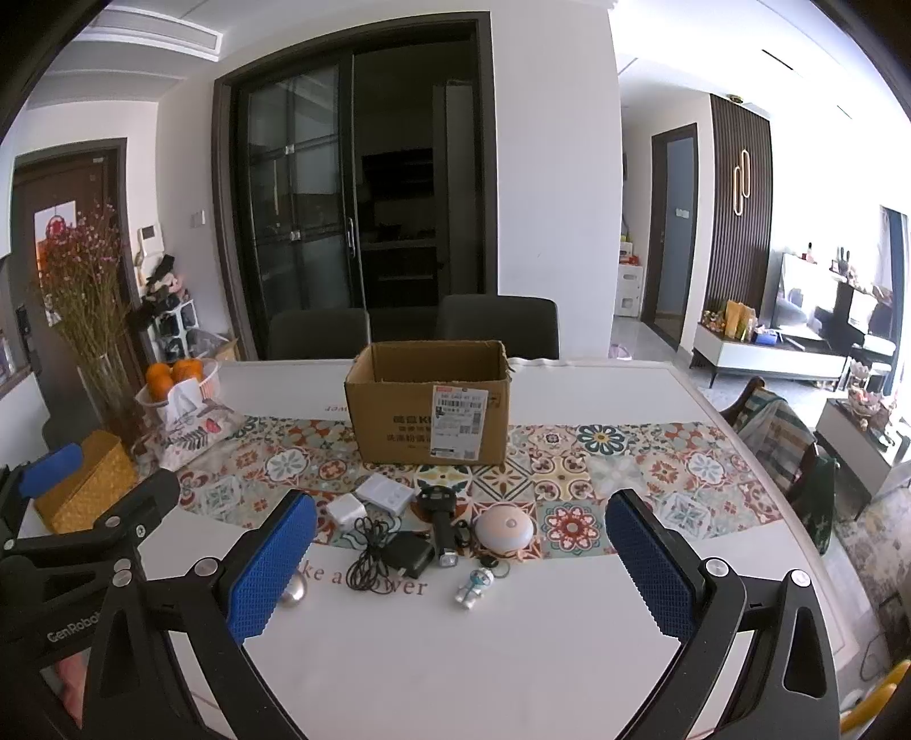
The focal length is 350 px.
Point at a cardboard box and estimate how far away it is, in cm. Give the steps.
Pixel: (422, 402)
Edges: (347, 402), (508, 402)
Size in pixels = 508 - 347 = 161 px
Real size ≈ 22.9 cm
Distance = focal length × real size / size in pixels = 350 × 22.9 / 161 = 49.8 cm
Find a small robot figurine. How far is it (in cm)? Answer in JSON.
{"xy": [482, 579], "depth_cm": 35.0}
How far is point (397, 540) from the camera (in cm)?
39.3
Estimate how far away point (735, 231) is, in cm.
192.3
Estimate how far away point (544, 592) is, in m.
0.351
